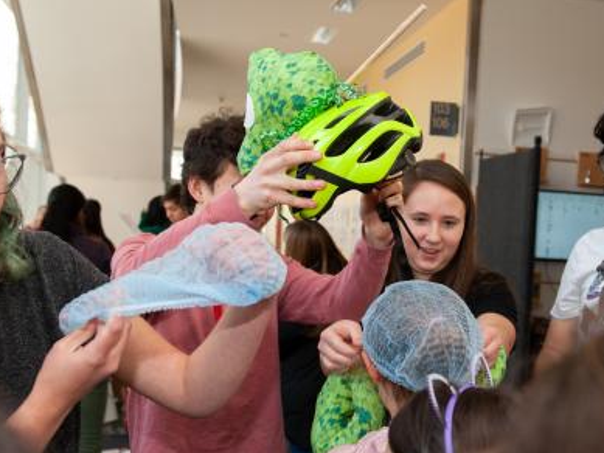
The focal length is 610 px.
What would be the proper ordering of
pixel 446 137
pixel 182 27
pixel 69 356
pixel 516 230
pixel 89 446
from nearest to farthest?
1. pixel 69 356
2. pixel 89 446
3. pixel 516 230
4. pixel 446 137
5. pixel 182 27

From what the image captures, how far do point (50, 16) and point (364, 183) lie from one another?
5.98 metres

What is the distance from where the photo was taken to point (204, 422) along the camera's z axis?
1399 millimetres

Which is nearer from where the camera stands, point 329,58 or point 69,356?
point 69,356

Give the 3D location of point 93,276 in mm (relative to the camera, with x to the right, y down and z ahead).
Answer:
(-393, 97, 1198)

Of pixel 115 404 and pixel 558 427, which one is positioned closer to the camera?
pixel 558 427

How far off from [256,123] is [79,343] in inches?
21.7

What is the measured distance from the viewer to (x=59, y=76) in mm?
6782

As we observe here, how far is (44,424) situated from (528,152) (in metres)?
3.55

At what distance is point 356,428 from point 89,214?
347 centimetres

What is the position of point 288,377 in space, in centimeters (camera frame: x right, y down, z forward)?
(-5, 51, 206)

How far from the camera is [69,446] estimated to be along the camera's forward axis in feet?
3.75

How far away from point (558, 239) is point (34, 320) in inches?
176

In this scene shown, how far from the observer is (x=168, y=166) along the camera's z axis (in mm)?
8119

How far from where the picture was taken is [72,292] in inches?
45.7

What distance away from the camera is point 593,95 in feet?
18.3

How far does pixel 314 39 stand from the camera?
298 inches

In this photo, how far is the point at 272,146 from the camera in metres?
1.25

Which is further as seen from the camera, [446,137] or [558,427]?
[446,137]

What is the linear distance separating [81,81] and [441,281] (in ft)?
19.9

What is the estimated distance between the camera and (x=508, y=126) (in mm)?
5621

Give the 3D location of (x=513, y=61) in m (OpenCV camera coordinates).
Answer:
(1.97, -1.54, 5.60)

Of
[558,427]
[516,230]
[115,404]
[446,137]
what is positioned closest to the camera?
[558,427]
